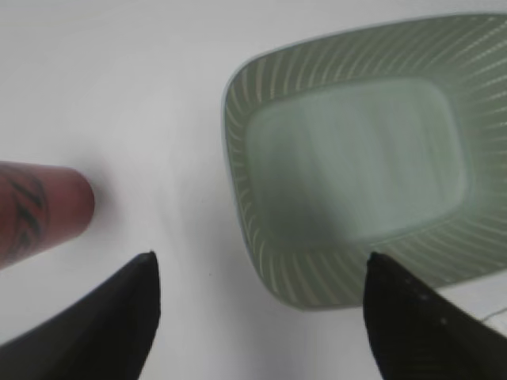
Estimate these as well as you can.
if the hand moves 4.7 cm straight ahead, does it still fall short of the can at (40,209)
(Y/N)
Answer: Y
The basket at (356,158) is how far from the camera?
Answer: 30.9 cm
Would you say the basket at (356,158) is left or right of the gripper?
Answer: Right
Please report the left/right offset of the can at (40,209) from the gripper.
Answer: 12.2 cm to the left
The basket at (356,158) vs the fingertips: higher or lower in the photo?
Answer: Higher
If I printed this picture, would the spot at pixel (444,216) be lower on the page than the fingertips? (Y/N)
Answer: N
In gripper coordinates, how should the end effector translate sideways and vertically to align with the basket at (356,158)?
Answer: 7.7 cm to the right and 2.0 cm down
